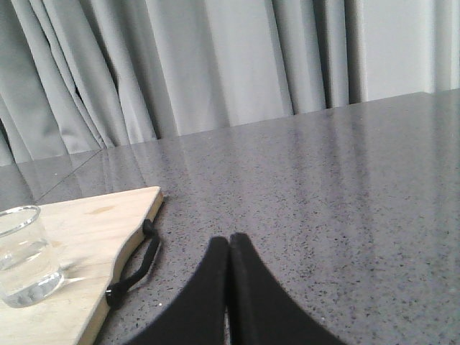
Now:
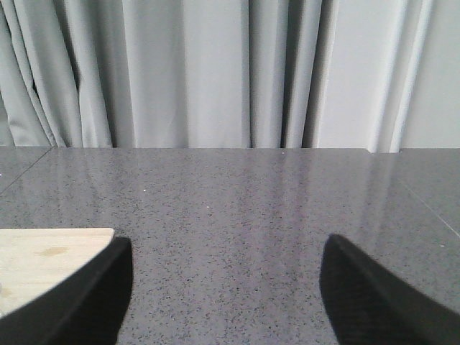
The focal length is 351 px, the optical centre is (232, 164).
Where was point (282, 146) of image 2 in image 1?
[327, 108]
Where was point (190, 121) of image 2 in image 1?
[227, 99]
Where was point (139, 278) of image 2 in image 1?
[189, 221]
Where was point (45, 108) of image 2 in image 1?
[90, 111]
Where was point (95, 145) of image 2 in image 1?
[141, 140]
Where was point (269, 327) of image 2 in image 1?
[335, 239]
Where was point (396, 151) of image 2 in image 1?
[457, 86]
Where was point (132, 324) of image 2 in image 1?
[184, 255]
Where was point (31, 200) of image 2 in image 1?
[84, 185]
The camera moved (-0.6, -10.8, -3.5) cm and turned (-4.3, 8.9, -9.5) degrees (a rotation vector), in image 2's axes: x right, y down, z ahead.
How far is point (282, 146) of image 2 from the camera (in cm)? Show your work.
Match in image 1: (327, 108)
Lens distortion: small
Without the rotation = (327, 108) rotated by (4.3, -8.9, 9.5) degrees = (281, 95)
Shift in y = 95 − 146 = -51 px
Pixels from centre = 95 − 164 = -69 px
Depth = (focal length × move down − pixels from centre × move ahead) ÷ shift = (351 × (-10.8) − (-69) × (-3.5)) ÷ (-51) = (-3790.8 − 241.5) ÷ (-51) = -4032.3 ÷ (-51) = 79.1 cm
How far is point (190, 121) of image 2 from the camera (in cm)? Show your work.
Match in image 1: (227, 99)
Lens distortion: small
Without the rotation = (227, 99) rotated by (4.3, -8.9, 9.5) degrees = (185, 66)
Shift in y = 66 − 121 = -55 px
Pixels from centre = 66 − 164 = -98 px
Depth = (focal length × move down − pixels from centre × move ahead) ÷ shift = (351 × (-10.8) − (-98) × (-3.5)) ÷ (-55) = (-3790.8 − 343) ÷ (-55) = -4133.8 ÷ (-55) = 75.2 cm
